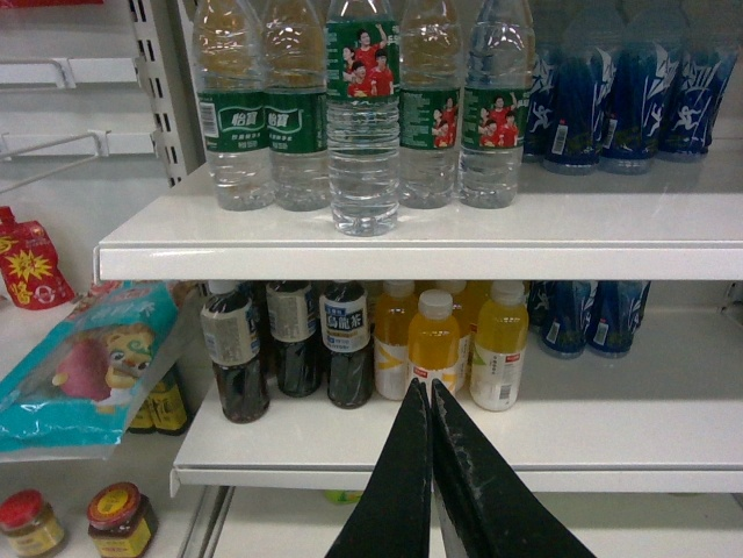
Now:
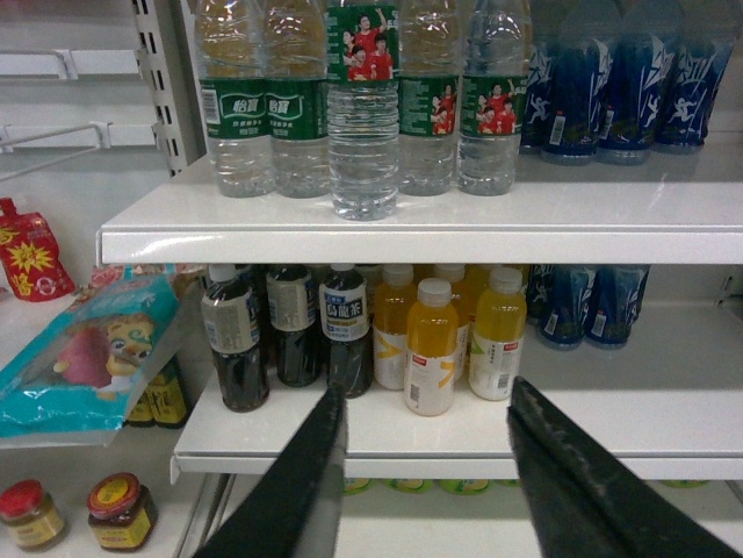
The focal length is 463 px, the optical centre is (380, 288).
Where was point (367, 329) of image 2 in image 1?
[368, 340]
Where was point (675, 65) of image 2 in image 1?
[678, 74]
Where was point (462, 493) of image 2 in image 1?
hidden
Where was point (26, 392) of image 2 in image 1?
[24, 405]
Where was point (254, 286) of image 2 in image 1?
[254, 296]
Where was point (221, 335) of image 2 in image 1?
[220, 347]
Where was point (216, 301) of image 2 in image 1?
[215, 314]
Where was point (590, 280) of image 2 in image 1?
[592, 289]
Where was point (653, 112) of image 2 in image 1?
[656, 121]
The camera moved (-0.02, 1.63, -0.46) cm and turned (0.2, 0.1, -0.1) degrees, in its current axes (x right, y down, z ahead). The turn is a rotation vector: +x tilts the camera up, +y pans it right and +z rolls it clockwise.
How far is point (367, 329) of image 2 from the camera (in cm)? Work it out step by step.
Match in image 1: (368, 340)
Lens distortion: small
Corrected for the turn = (368, 340) rotated by (-0.2, -0.1, 0.1) degrees = (367, 342)
Parallax in y = 342 − 329 = 13 px
Pixels from centre = 342 − 288 = 54 px
Depth = (focal length × move down − pixels from centre × move ahead) ÷ parallax = (463 × 1.63 − 54 × (-0.46)) ÷ 13 = (754.69 − (-24.84)) ÷ 13 = 779.53 ÷ 13 = 60.0 cm
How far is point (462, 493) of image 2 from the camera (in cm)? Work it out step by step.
Match in image 1: hidden, so can't triangulate
Depth ≈ 79.4 cm
